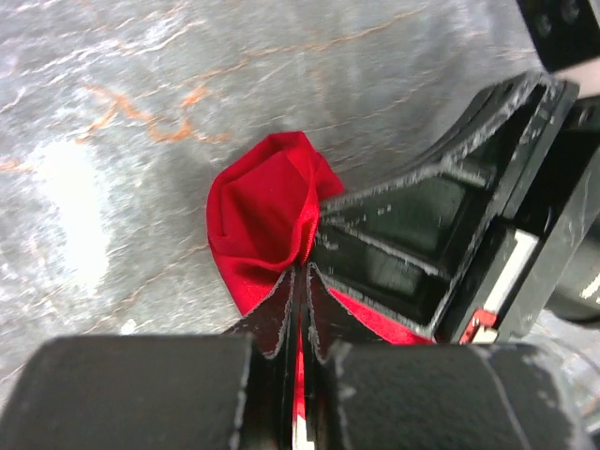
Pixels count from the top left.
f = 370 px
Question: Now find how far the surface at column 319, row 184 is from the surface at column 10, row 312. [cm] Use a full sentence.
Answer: A straight line from the surface at column 10, row 312 to the surface at column 319, row 184 would be 13.9 centimetres long.

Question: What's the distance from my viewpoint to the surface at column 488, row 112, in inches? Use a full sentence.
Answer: The surface at column 488, row 112 is at a depth of 5.1 inches.

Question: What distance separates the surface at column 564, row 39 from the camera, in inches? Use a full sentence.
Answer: The surface at column 564, row 39 sits 5.9 inches from the camera.

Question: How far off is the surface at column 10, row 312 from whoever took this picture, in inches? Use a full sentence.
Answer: The range from the camera to the surface at column 10, row 312 is 5.9 inches.

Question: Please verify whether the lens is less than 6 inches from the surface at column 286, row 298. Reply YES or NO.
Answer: YES

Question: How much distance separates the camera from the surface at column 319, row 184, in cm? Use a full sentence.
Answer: From where the picture was taken, the surface at column 319, row 184 is about 15.7 centimetres away.

